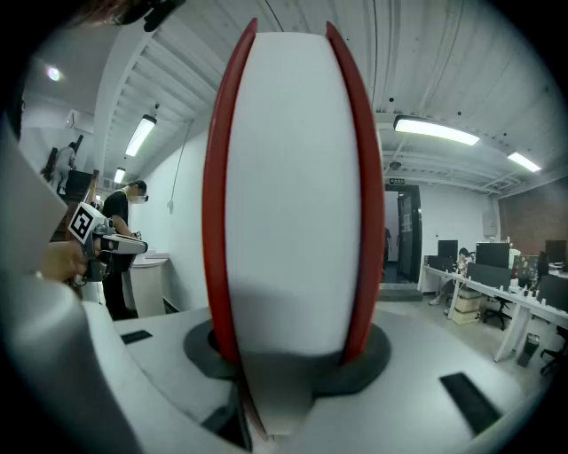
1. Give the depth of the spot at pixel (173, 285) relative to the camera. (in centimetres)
The depth is 120.3 cm.
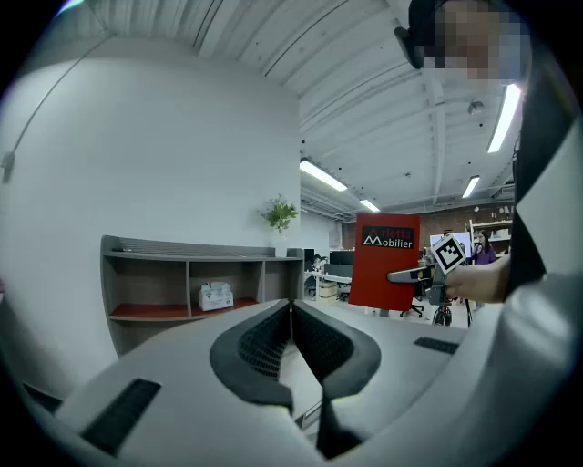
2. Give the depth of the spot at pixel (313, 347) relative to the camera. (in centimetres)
The depth is 8.0 cm.
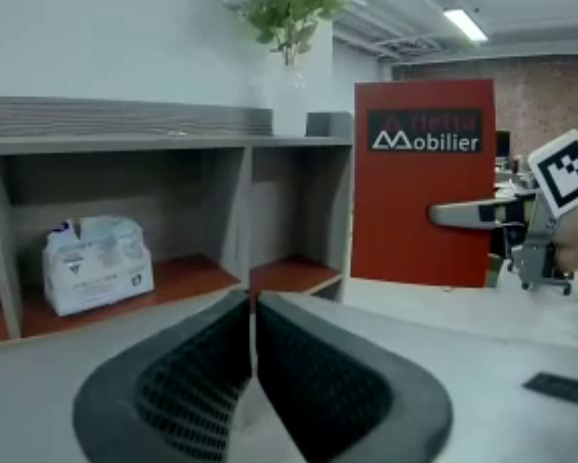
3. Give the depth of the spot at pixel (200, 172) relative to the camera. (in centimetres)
The depth is 50.1 cm.
